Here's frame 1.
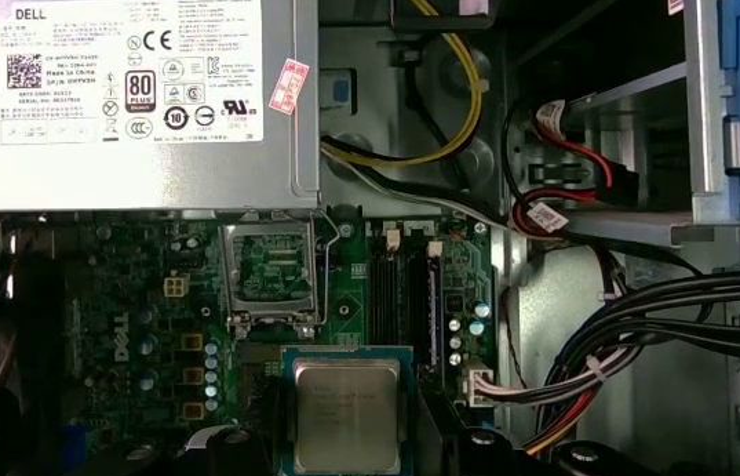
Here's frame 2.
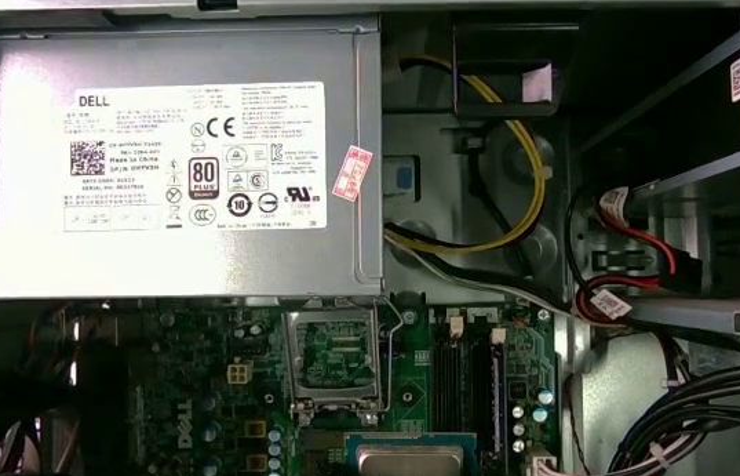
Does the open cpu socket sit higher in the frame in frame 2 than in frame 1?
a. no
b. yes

a. no

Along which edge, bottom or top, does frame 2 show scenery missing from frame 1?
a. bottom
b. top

b. top

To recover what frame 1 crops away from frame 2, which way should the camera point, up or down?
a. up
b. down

a. up

